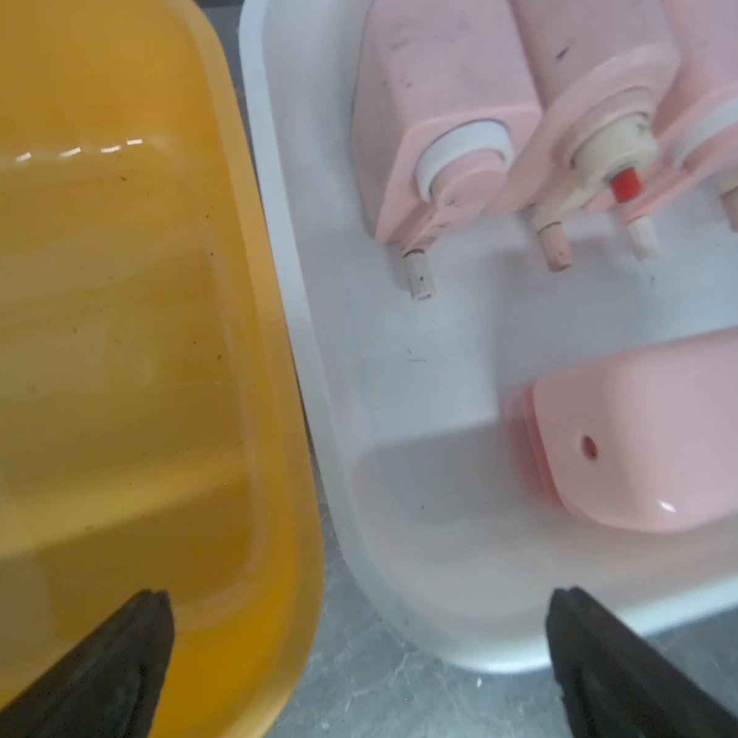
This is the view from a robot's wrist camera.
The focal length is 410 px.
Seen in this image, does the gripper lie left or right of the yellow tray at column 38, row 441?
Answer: right
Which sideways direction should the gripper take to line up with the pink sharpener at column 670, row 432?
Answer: right
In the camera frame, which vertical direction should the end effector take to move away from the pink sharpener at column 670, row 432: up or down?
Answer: down
